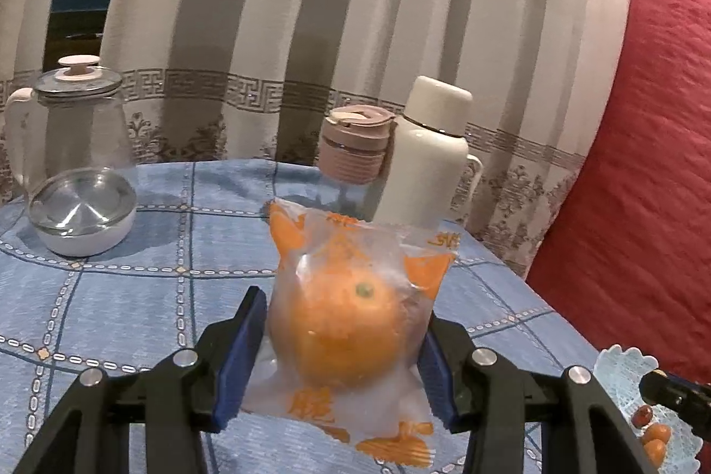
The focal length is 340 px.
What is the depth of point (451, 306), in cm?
38.1
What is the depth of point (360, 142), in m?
0.403
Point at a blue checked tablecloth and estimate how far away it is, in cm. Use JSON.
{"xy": [66, 311], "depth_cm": 22.3}
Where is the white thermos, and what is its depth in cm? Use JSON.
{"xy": [426, 164], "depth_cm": 41.7}
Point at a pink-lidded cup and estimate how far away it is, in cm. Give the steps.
Position in the image: (355, 153)
Endpoints: (320, 135), (386, 151)
Span in pixels = √((386 − 320)² + (151 − 135)²) = 68 px
True span ≈ 8.7 cm
Distance = focal length × true span / span in pixels = 340 × 8.7 / 68 = 43.5 cm
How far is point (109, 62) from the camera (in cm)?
36.5
